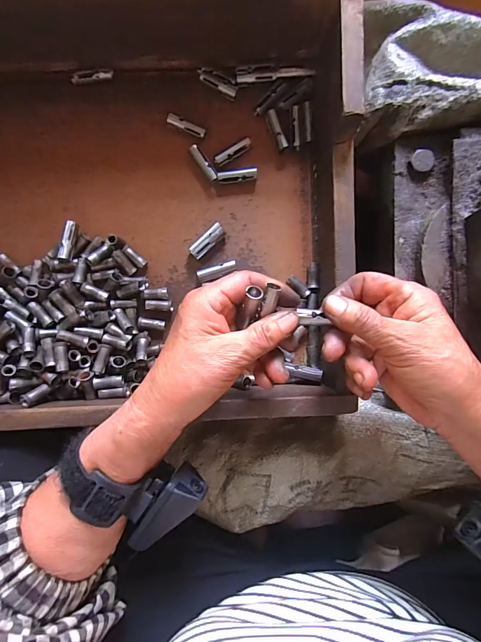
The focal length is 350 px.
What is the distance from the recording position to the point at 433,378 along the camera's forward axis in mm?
217

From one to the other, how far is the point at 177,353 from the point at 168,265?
0.134 meters

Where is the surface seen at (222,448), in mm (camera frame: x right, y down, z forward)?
(-18, 124, 347)

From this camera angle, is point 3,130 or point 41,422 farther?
point 3,130

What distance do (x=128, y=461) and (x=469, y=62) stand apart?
0.406m

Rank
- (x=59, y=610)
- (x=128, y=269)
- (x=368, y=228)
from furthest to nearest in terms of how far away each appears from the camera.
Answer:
(x=368, y=228)
(x=128, y=269)
(x=59, y=610)

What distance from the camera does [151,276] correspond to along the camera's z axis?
0.337 m

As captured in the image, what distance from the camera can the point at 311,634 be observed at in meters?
0.267

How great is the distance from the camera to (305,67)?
323 millimetres

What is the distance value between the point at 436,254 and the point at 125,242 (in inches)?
10.83

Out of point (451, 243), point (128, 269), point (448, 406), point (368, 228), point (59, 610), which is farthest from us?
point (368, 228)

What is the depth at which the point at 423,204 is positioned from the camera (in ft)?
0.999

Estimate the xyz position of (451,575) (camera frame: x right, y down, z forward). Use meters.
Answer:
(0.222, 0.269, 0.378)

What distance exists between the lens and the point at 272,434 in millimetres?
345

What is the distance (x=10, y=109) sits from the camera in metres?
0.327

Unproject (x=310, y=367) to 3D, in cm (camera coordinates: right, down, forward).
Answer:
(6.5, 4.3, 33.1)

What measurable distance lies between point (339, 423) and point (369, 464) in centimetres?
4.4

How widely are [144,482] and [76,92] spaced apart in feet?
1.137

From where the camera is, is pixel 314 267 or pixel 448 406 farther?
pixel 314 267

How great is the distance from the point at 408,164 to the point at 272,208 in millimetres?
122

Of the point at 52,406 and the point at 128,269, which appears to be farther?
the point at 128,269

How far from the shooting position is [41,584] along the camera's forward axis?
0.235 meters

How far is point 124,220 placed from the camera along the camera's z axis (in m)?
0.334
